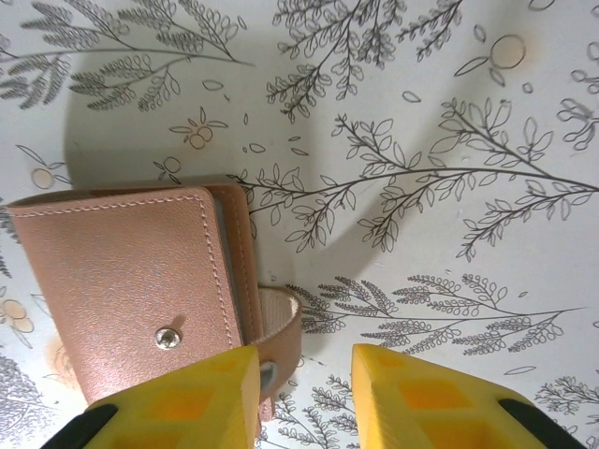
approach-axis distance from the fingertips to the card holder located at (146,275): 32 mm
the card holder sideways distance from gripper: Left: 52 mm
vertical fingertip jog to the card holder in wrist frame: Up: 6 mm
